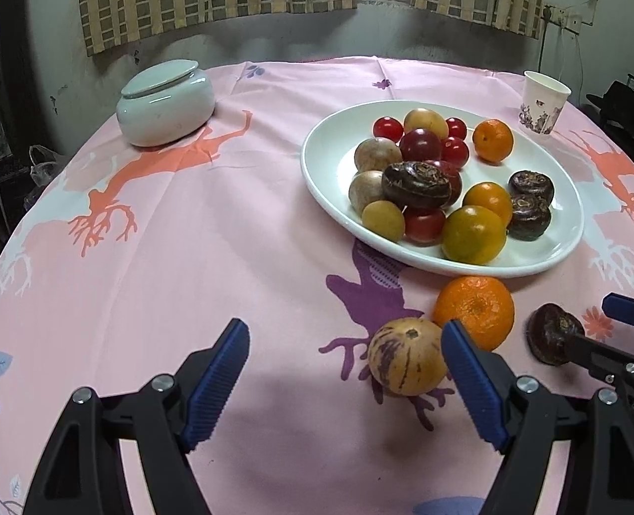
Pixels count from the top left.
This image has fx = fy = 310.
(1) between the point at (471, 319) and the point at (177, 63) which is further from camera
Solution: The point at (177, 63)
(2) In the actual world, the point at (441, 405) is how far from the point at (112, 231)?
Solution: Approx. 28.9 cm
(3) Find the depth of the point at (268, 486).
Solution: Approx. 12.1 cm
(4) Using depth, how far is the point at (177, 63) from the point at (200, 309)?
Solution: Approx. 32.7 cm
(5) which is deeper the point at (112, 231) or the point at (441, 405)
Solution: The point at (112, 231)
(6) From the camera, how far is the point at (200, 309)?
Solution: Approx. 18.8 cm
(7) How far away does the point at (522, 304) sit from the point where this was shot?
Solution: Approx. 17.5 cm
